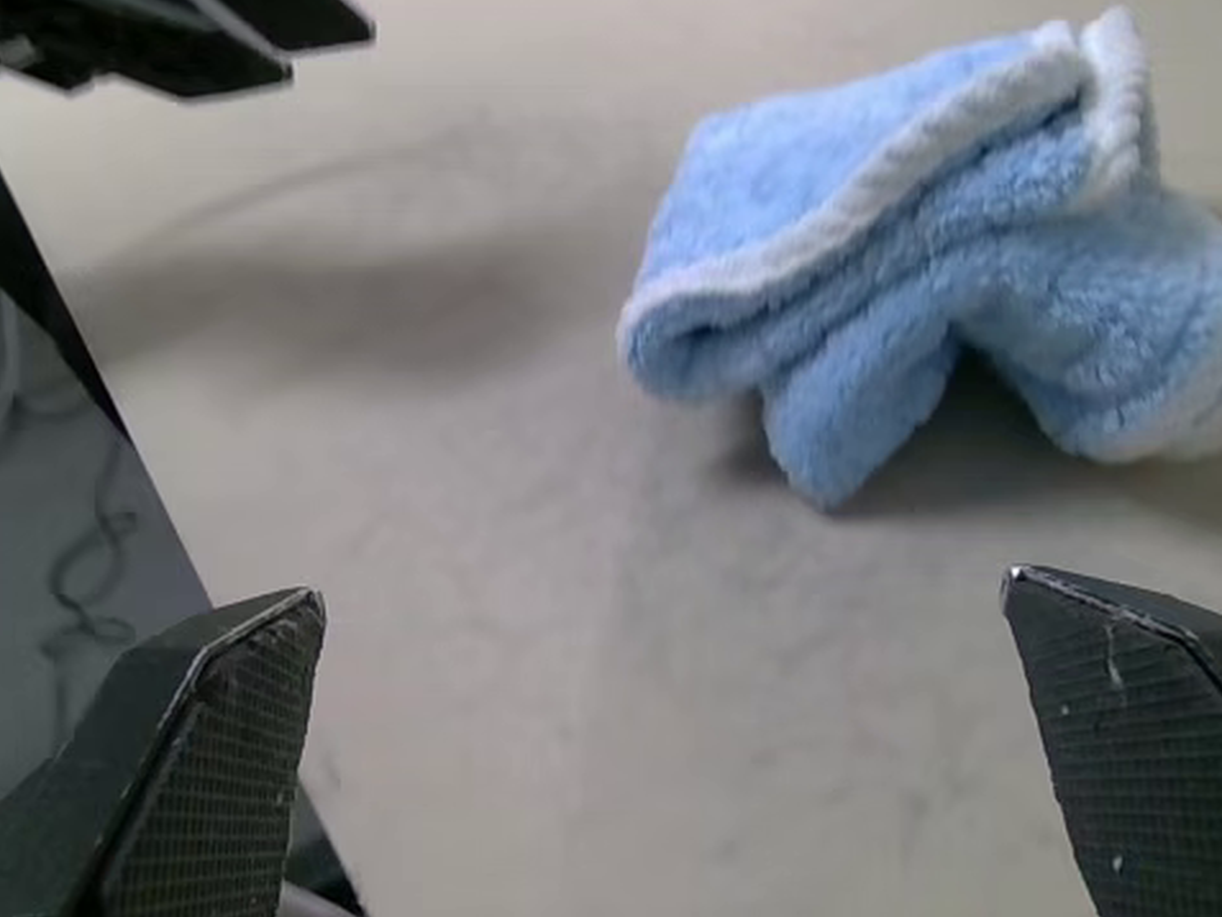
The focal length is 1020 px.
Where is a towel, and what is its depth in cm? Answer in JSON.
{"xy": [926, 213], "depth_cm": 18.6}
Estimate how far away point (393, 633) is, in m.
0.208
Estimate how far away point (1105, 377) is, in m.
0.184
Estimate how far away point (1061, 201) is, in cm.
17.8
